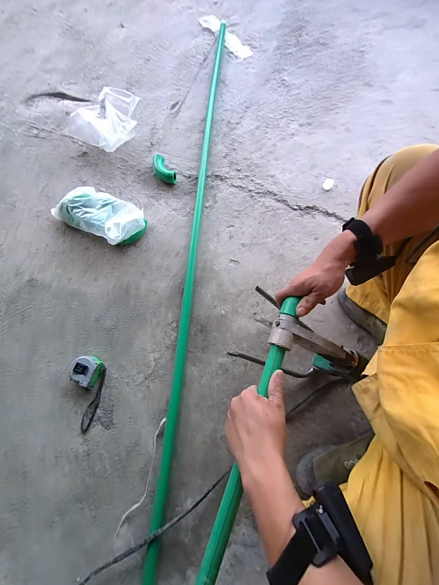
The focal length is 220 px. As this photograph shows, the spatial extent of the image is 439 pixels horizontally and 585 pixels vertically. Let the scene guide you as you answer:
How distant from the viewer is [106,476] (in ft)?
1.63

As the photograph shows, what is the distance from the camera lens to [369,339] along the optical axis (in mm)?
588

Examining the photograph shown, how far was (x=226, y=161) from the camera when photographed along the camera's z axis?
2.433 feet

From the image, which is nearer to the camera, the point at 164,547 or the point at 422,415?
the point at 422,415

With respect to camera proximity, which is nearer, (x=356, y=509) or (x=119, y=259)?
(x=356, y=509)

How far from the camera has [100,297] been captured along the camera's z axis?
1.991 ft

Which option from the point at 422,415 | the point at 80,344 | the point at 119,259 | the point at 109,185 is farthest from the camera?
the point at 109,185

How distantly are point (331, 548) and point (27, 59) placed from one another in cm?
147.1

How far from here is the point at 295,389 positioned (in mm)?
557

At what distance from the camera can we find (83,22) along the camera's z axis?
899mm

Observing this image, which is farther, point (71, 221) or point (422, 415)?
point (71, 221)

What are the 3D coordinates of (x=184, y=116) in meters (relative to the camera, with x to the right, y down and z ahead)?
(-0.127, -0.637, 0.803)

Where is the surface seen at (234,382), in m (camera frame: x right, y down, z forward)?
(0.039, 0.227, 0.558)

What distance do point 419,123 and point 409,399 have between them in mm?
1070

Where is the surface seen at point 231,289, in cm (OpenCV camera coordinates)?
(3.4, -0.8, 62.2)

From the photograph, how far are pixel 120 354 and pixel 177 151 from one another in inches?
26.48

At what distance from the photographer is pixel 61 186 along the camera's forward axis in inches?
27.30

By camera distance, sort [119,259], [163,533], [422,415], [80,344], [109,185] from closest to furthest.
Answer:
[422,415], [163,533], [80,344], [119,259], [109,185]

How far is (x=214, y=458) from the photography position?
511 mm

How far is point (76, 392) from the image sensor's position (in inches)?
21.20

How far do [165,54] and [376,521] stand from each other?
1.45 meters

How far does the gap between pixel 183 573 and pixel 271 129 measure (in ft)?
4.03

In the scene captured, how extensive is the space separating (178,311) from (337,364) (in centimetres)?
39.4
